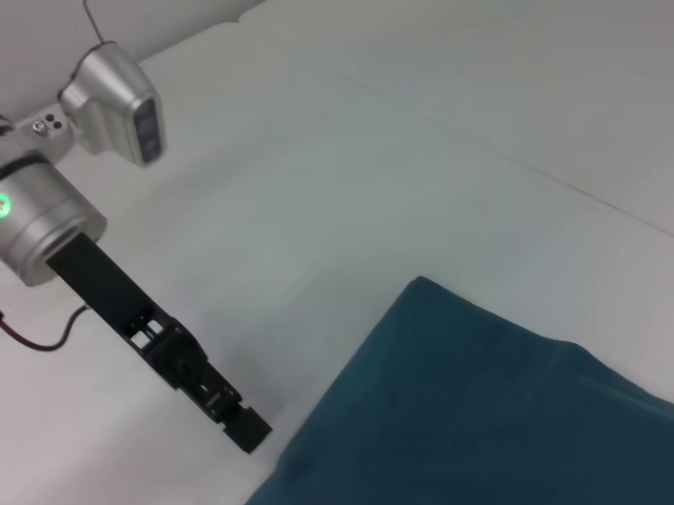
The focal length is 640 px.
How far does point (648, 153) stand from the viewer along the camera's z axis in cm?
56.7

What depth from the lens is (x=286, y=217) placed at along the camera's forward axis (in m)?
0.58

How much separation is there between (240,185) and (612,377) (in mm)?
379

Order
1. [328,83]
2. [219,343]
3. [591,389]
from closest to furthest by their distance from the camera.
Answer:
[591,389]
[219,343]
[328,83]

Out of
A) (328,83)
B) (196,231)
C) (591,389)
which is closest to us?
(591,389)

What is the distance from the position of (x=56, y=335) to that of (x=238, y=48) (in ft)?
1.54

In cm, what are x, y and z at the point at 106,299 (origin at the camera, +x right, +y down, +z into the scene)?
(-13.7, 2.6, 37.3)

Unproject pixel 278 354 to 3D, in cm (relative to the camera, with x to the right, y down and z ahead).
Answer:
(-4.8, 7.5, 47.6)

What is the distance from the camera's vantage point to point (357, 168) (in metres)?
0.62

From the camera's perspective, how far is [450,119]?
2.142 ft

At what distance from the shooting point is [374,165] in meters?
0.62

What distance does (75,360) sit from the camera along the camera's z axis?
1.655 feet

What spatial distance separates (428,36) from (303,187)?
300 mm

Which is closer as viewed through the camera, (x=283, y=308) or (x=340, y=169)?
(x=283, y=308)

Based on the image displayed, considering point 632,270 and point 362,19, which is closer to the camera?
point 632,270

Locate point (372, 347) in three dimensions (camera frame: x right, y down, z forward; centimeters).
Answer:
(2.1, 6.8, 46.4)

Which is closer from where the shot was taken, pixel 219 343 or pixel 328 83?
pixel 219 343

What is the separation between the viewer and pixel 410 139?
639 mm

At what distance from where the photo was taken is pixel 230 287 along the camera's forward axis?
1.749 feet

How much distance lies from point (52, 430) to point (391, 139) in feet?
1.31

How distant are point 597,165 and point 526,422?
0.880ft

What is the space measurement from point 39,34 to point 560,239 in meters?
0.65

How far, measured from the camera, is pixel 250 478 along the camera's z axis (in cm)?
41.0
